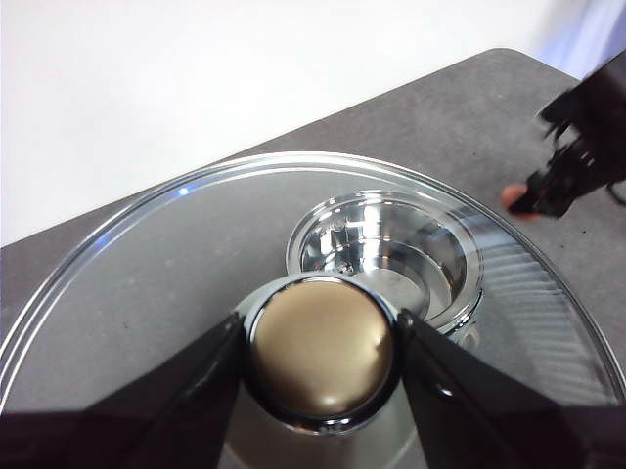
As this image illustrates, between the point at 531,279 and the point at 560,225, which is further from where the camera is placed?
the point at 560,225

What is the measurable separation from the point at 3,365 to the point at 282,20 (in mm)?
761

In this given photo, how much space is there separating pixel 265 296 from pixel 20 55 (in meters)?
0.701

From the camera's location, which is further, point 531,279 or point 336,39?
point 336,39

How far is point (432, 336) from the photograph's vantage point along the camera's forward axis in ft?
0.359

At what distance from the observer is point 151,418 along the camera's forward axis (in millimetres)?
76

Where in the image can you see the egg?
(514, 198)

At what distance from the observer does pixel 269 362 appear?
11.1 centimetres

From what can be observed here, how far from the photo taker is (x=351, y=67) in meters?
0.951

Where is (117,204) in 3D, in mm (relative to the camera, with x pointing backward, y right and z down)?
(-843, -382, -58)

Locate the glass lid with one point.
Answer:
[148, 283]

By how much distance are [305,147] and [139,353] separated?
0.509 metres

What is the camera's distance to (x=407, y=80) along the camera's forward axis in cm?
106.1

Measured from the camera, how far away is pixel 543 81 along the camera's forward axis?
101.4 cm

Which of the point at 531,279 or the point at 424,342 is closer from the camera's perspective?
the point at 424,342

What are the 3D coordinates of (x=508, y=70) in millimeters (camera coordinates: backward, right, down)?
(-1058, 445, -390)

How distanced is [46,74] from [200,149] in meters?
0.282

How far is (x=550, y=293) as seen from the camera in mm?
211

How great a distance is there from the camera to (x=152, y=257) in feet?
2.445
